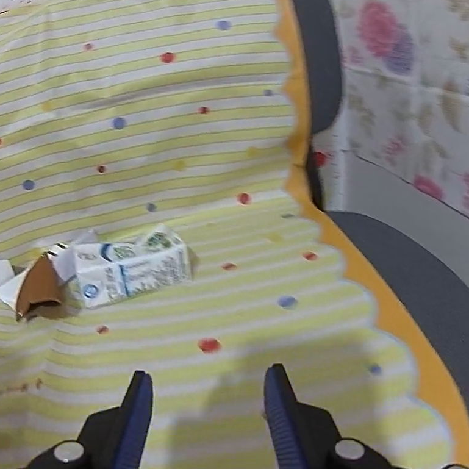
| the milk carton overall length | 0.106m |
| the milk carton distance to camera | 0.333m |
